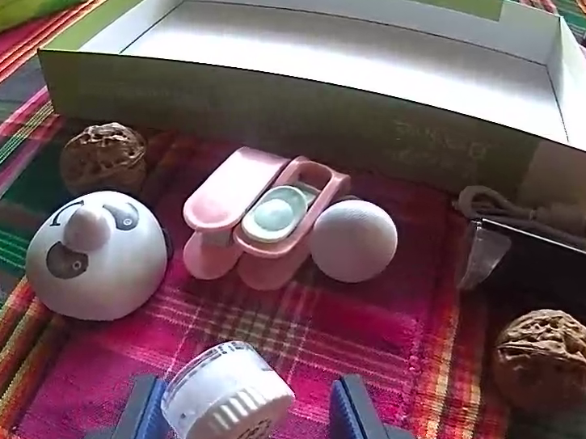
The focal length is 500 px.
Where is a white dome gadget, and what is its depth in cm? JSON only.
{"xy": [96, 258], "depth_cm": 13.9}
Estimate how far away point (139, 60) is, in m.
0.178
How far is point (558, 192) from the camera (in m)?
0.156
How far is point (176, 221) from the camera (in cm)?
17.1
